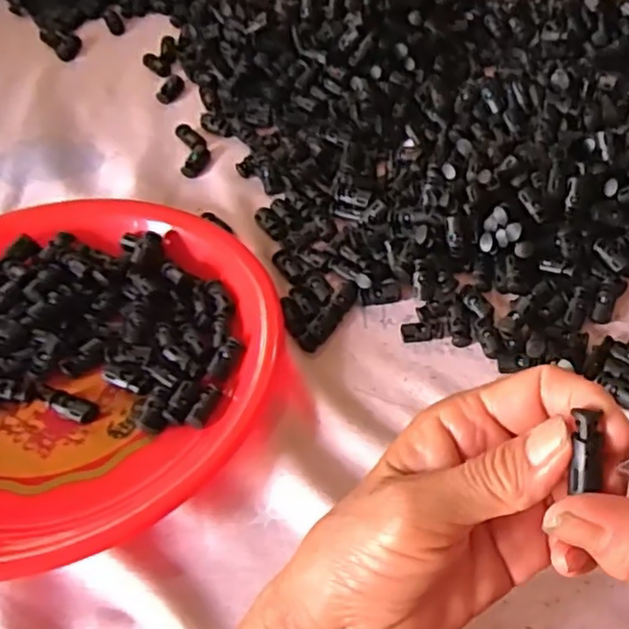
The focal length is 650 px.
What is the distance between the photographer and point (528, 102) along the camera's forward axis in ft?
1.592

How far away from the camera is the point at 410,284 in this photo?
1.425ft

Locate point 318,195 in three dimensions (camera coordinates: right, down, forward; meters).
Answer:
(0.010, -0.083, 0.499)

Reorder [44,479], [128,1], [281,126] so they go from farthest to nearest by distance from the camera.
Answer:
[128,1] → [281,126] → [44,479]

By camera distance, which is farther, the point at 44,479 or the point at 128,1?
the point at 128,1

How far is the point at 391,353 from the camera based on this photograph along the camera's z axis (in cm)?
41.7

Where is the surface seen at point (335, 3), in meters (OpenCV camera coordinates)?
(0.027, -0.247, 0.569)

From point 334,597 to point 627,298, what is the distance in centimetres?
28.7

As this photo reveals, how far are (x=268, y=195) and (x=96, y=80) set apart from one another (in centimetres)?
22.7

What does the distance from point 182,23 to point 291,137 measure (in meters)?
0.196

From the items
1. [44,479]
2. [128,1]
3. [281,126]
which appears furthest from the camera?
[128,1]

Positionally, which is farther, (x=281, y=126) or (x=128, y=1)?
(x=128, y=1)

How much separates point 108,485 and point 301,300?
157 millimetres

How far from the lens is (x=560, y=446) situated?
18.7cm

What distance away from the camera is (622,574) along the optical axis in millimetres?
169

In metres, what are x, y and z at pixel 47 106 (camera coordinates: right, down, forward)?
(-0.203, -0.164, 0.631)

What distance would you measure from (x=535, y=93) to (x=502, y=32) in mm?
115

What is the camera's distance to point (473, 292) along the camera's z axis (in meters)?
0.418

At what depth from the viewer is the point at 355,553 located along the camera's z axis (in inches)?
8.28

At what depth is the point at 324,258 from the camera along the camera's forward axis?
462mm

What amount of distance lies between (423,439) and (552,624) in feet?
0.505

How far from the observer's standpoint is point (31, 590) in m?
0.372
